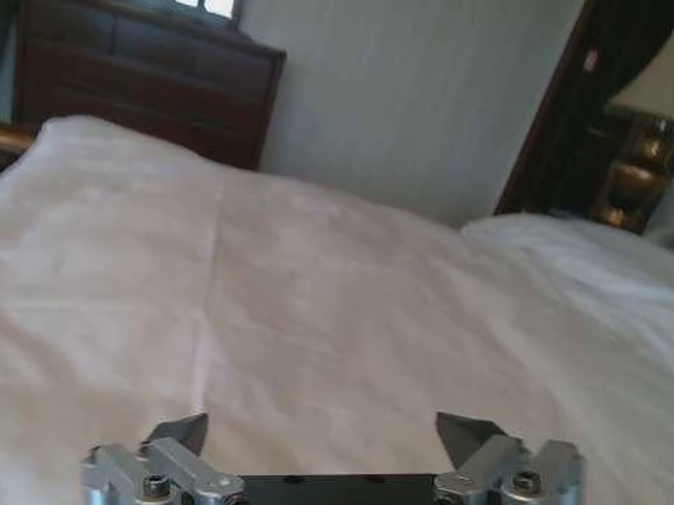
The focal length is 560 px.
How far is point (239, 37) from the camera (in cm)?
251.1
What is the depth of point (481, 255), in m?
1.160
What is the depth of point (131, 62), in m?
2.453
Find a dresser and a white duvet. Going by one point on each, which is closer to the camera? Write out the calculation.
Dresser: at (176, 80), depth ≈ 251.1 cm
White duvet: at (132, 284), depth ≈ 55.1 cm
Depths: 55.1 < 251.1
Closer: white duvet
